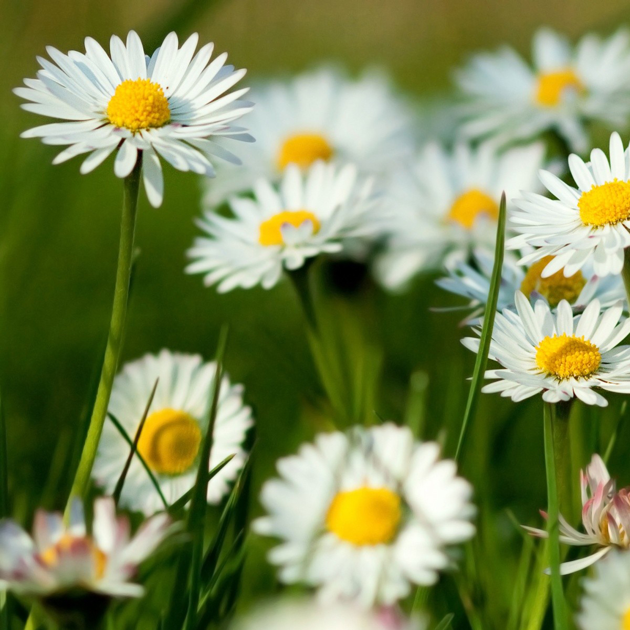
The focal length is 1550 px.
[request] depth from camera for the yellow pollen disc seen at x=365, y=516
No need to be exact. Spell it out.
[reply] fifteen centimetres
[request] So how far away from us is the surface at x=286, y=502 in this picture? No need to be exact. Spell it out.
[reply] fifteen centimetres
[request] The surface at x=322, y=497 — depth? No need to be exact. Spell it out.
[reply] fifteen centimetres
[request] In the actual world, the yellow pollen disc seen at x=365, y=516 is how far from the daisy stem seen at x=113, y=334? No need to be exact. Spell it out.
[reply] four centimetres
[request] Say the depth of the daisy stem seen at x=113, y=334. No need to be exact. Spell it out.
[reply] seventeen centimetres
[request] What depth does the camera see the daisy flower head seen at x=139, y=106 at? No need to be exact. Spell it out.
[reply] seventeen centimetres
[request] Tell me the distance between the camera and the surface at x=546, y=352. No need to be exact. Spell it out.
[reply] eighteen centimetres
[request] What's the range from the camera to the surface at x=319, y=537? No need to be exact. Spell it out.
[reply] fifteen centimetres
